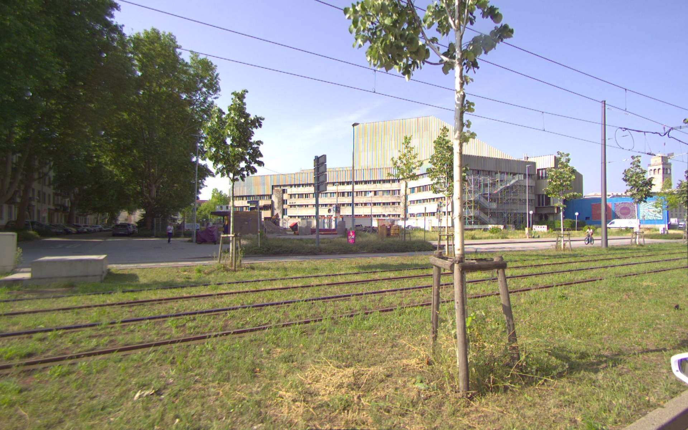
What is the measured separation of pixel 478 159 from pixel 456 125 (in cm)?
7758

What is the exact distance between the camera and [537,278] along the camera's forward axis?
946 centimetres

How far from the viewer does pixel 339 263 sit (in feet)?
42.4

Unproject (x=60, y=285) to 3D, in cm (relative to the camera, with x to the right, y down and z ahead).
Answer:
(-673, 153, 829)

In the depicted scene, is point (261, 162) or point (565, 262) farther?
point (565, 262)

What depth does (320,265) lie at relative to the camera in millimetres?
12013

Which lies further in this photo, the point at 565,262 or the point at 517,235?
the point at 517,235

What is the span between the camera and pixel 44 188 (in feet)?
212

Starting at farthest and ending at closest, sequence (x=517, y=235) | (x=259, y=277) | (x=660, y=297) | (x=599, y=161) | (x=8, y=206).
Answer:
1. (x=8, y=206)
2. (x=517, y=235)
3. (x=599, y=161)
4. (x=259, y=277)
5. (x=660, y=297)

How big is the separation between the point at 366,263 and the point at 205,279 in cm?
552

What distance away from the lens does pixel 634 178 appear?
26.7m

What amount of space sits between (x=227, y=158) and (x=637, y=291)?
1164cm

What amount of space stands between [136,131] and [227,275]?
1188 inches

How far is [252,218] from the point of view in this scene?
48.0 m

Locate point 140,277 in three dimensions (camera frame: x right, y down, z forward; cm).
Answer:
(-552, 153, 945)

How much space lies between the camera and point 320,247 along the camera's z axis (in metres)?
21.5

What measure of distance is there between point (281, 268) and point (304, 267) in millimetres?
728

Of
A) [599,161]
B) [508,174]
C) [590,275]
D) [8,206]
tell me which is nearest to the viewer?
[590,275]

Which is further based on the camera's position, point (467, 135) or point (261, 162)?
point (261, 162)

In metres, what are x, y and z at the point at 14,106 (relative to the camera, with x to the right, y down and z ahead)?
(-18.13, -5.83, 19.23)

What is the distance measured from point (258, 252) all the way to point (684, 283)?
1684 cm

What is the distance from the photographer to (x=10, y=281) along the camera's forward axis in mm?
8152

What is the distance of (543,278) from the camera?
9.68 meters
